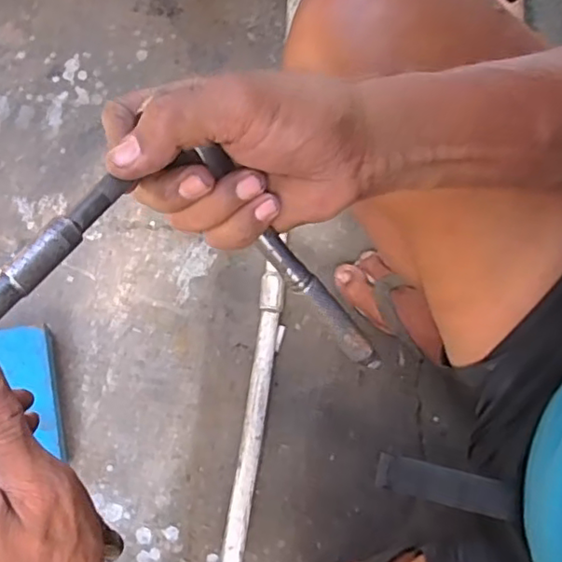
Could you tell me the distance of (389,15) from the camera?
0.342 m

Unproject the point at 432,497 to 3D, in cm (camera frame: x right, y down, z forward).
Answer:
(9.3, 14.4, 43.2)

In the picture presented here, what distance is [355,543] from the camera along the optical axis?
2.101ft

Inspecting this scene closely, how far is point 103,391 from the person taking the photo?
61.7 cm

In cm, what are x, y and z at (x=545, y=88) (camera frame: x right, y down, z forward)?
(12.0, -9.3, 32.1)

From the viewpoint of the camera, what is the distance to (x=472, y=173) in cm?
33.6

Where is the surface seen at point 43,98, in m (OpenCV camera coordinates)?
(-0.291, -0.221, 0.670)

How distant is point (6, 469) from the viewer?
0.217m

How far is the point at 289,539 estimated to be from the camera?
0.630m

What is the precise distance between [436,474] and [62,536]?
280mm

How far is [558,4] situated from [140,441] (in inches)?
29.37

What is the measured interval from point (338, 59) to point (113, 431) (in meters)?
0.439

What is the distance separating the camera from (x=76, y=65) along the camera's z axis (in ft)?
2.266

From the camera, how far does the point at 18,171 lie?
0.640 m

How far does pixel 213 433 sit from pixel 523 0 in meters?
0.662

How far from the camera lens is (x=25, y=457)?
222mm
